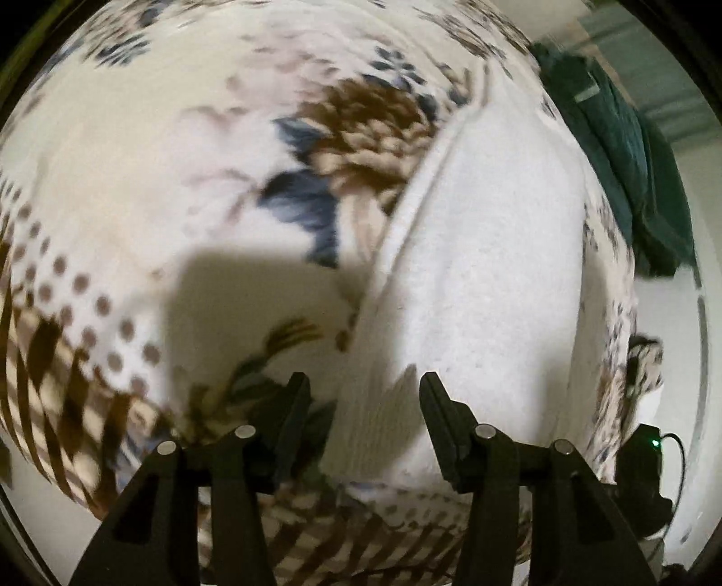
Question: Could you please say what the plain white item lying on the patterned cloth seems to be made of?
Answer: Soft knit fabric

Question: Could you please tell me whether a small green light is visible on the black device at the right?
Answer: Yes, it is.

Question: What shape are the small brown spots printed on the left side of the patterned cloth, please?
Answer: Round

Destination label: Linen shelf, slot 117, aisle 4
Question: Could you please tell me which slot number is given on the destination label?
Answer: Slot 117

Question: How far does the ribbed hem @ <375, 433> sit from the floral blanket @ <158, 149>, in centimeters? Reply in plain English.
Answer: About 20.8 cm.

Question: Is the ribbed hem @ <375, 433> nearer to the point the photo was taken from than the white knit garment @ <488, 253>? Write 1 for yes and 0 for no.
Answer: 1

